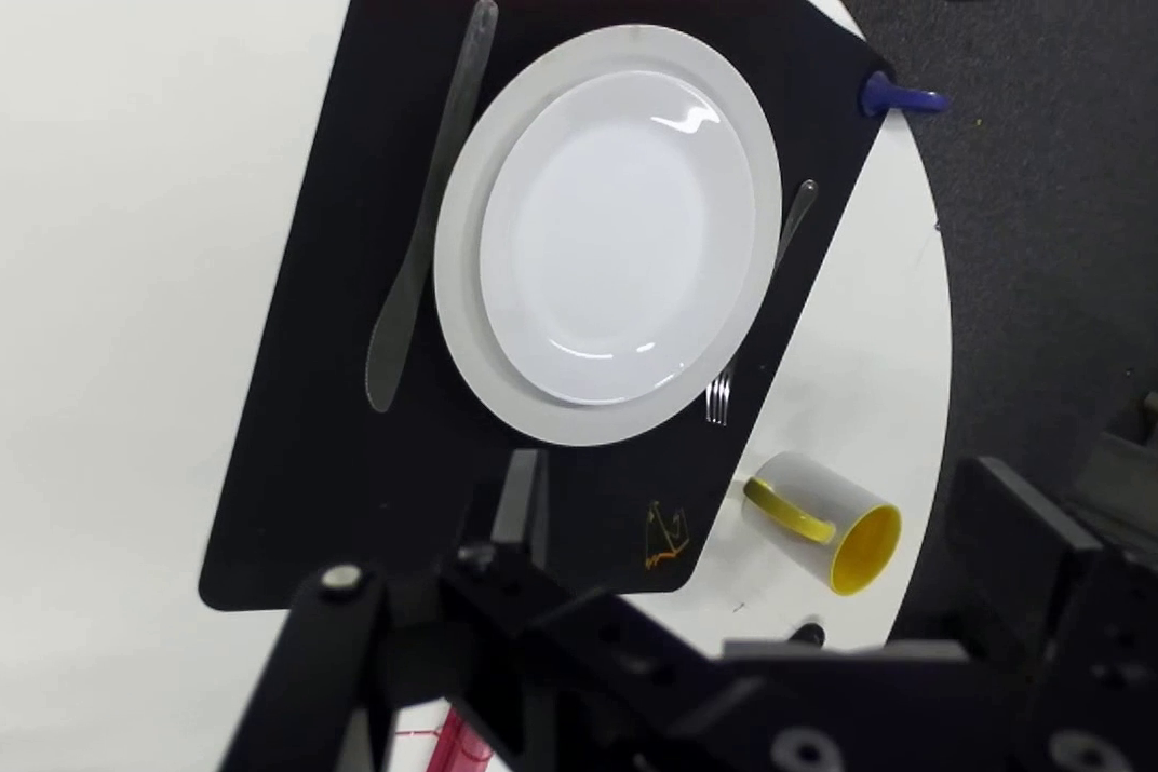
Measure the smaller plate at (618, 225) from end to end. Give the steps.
Real size ≈ 18.9 cm
Edge pixels: (569, 401), (667, 74)
Size in pixels = √((667 − 569)² + (401 − 74)²) = 341 px
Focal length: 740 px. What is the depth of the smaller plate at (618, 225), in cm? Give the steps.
Distance from the camera = focal length × real size ÷ size in pixels = 740 × 18.9 ÷ 341 = 41.0 cm
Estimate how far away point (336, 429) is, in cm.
39.4
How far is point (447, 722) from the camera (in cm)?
52.5
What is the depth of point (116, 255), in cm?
31.3
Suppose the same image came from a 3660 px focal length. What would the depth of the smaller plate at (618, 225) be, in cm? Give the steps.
Distance from the camera = focal length × real size ÷ size in pixels = 3660 × 18.9 ÷ 341 = 202.9 cm
